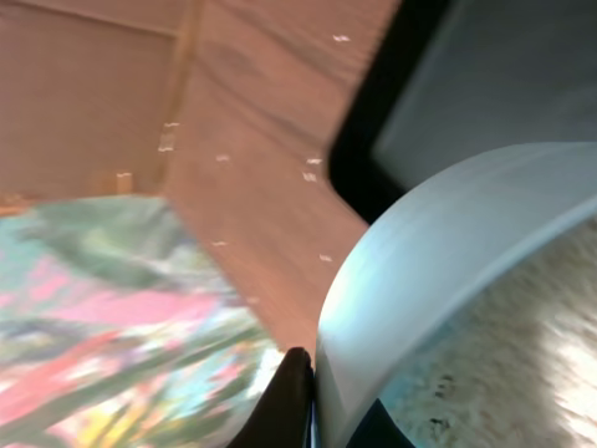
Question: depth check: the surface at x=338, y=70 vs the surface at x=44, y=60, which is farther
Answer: The surface at x=44, y=60.

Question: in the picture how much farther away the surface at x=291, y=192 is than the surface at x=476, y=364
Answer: Approx. 10.3 inches.

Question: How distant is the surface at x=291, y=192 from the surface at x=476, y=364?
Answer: Approx. 10.8 inches.

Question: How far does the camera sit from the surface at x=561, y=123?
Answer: Approx. 8.1 inches.

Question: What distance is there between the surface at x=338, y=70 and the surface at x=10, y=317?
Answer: Approx. 21.3 inches.

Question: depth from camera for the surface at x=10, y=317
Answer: Approx. 21.9 inches.

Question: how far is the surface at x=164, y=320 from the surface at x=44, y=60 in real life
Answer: Approx. 20.0 inches.

